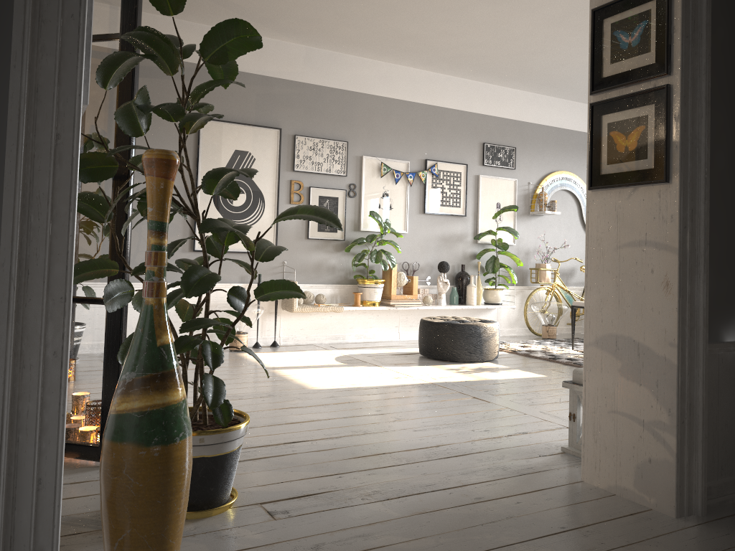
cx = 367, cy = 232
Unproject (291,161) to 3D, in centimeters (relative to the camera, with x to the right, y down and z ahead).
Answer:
(-76, -70, 631)

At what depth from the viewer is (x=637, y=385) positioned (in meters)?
2.37

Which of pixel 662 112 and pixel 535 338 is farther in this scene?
pixel 535 338

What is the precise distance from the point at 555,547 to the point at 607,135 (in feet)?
4.98

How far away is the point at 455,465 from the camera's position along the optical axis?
2.71 m

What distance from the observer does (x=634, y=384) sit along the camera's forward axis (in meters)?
2.38

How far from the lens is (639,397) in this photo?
2.36 m

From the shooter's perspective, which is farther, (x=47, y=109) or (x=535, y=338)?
(x=535, y=338)

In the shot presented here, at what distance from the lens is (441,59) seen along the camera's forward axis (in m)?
6.72

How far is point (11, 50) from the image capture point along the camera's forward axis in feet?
4.23

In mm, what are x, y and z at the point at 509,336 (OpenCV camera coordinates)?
(1690, 1243, 7533)

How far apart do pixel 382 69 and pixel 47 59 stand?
19.1ft

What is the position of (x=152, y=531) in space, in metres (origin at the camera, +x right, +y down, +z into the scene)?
(-0.50, 0.69, 1.47)

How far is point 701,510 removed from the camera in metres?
2.24

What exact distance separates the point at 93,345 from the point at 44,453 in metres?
1.44

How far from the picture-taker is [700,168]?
2.29 meters

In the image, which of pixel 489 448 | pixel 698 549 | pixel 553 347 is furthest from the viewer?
pixel 553 347

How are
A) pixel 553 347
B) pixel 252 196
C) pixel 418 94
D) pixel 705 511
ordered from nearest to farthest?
pixel 705 511 < pixel 252 196 < pixel 553 347 < pixel 418 94

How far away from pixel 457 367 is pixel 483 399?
3.87 feet

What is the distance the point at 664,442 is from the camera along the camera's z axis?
226 centimetres

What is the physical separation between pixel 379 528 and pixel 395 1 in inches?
169

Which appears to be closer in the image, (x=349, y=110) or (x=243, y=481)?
(x=243, y=481)

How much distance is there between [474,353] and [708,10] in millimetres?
3655
